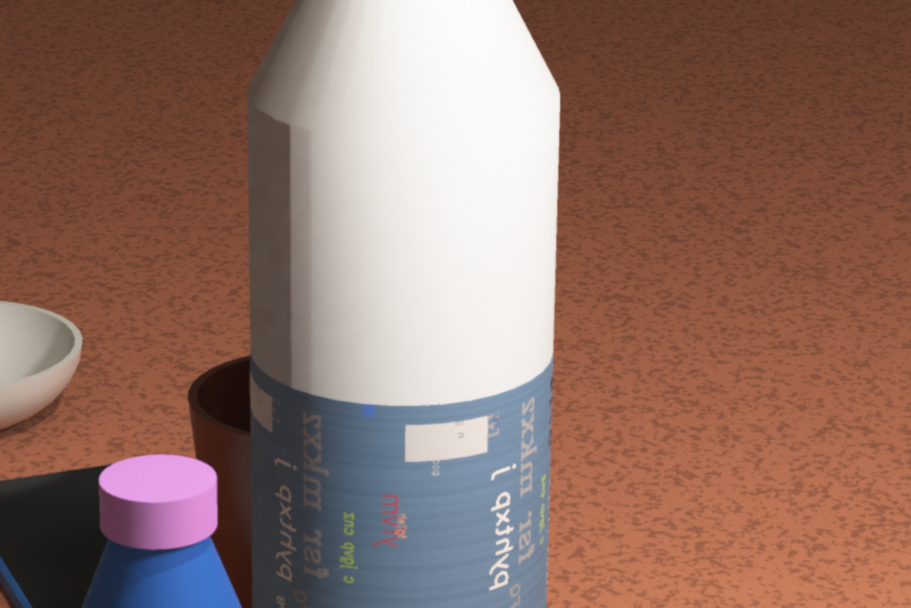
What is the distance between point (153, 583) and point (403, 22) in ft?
0.545

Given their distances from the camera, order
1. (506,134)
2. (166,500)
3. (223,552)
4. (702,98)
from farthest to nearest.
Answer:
(702,98), (223,552), (506,134), (166,500)

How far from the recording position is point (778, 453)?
1.196m

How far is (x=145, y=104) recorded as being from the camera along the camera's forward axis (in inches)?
64.14

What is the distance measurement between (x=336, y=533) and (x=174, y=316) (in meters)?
0.490

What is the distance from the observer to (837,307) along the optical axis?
135.2 cm

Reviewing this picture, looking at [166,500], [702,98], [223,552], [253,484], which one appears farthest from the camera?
[702,98]

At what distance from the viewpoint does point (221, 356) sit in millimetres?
1285

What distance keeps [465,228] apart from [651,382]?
456 mm

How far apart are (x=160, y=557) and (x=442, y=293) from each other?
0.115 metres

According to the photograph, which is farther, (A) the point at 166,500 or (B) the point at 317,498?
(B) the point at 317,498

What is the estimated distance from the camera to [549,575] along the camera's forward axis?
42.90 inches

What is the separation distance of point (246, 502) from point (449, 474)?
119mm

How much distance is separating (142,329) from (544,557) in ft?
1.517

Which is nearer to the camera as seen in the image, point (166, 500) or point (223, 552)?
point (166, 500)

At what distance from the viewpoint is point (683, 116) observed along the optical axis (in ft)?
5.320

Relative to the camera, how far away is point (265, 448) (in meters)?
0.863

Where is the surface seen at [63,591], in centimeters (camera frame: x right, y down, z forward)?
(-13.7, 10.0, 105.3)

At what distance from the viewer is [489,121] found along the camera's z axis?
813 mm

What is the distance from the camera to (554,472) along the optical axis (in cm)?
117.6

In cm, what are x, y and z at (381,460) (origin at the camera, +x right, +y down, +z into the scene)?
(-2.1, 4.4, 84.0)

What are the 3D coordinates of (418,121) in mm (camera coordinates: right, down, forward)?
(-10, -49, 807)

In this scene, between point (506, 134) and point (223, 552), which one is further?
point (223, 552)
